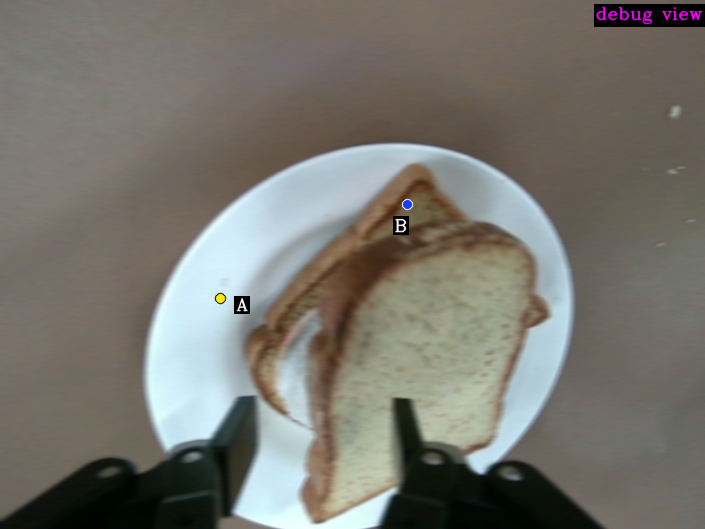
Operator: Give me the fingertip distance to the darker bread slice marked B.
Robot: 94 millimeters from the fingertips.
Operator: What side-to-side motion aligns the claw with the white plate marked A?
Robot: For the white plate marked A: 48 millimeters to the left.
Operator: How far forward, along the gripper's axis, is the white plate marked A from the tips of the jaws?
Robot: The white plate marked A: 29 millimeters.
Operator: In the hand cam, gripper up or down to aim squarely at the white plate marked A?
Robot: Up.
